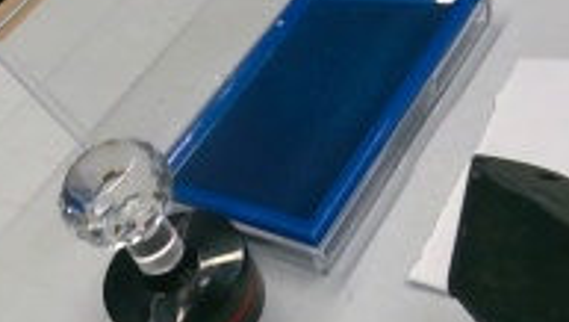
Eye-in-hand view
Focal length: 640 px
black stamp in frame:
Yes.
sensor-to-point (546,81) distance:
0.255m.
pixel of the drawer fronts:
No drawer fronts visible.
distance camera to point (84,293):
0.247m.
